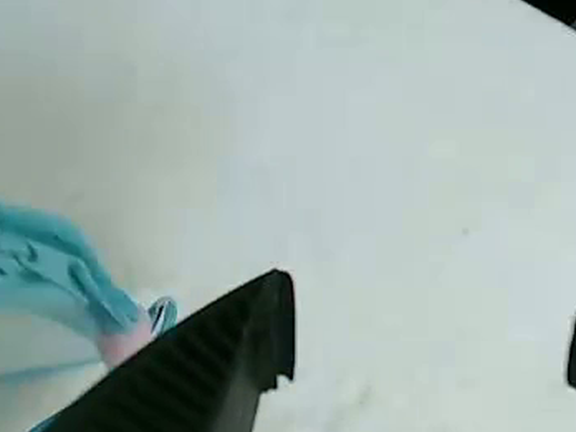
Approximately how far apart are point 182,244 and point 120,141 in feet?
0.204

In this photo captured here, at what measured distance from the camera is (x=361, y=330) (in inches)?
13.82

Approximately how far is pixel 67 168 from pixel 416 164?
0.173 metres

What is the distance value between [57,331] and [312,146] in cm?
14.8

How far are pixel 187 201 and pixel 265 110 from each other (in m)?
0.063

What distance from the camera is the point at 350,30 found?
403 mm

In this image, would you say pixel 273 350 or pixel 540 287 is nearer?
pixel 273 350

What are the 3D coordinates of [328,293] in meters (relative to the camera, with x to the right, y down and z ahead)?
(0.019, 0.037, 0.355)

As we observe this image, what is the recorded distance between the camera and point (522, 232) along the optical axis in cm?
37.2

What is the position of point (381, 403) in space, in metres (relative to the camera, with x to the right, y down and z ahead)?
(0.043, 0.085, 0.341)

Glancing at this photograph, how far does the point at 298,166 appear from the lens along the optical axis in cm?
37.5

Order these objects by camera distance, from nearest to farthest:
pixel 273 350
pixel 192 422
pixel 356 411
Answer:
pixel 192 422, pixel 273 350, pixel 356 411

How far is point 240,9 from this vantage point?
40.3cm

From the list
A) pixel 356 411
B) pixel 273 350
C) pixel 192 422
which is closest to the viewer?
pixel 192 422

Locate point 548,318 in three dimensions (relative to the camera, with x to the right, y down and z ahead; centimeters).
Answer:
(12.7, 5.0, 35.9)

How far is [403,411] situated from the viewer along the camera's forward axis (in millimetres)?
340

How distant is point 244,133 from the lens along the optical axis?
379mm

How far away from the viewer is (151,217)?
36.2 cm

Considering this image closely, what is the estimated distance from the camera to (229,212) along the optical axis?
14.37 inches

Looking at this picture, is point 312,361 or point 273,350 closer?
point 273,350

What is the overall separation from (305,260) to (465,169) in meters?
0.098

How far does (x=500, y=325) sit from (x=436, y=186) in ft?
0.249
